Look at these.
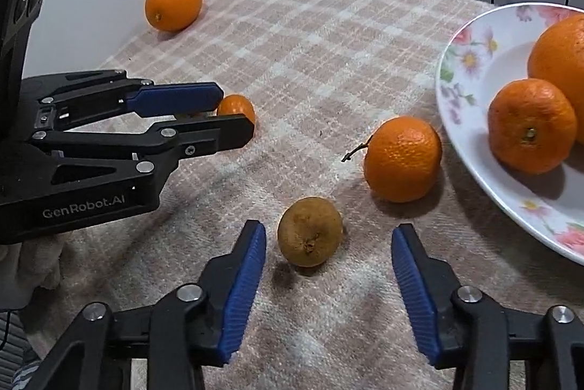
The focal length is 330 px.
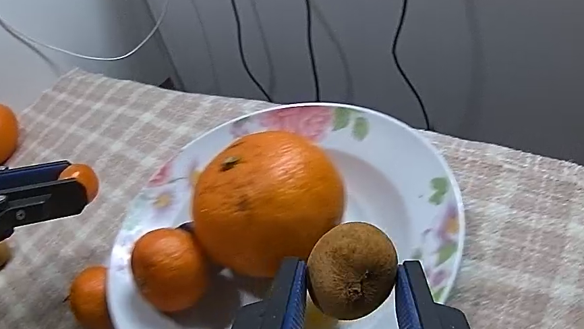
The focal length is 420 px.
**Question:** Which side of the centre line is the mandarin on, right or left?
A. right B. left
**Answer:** B. left

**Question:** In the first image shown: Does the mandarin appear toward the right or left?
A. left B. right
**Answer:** B. right

